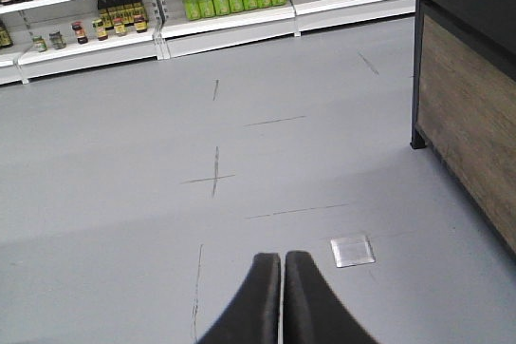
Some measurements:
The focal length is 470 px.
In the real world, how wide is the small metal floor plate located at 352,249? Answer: 118 mm wide.
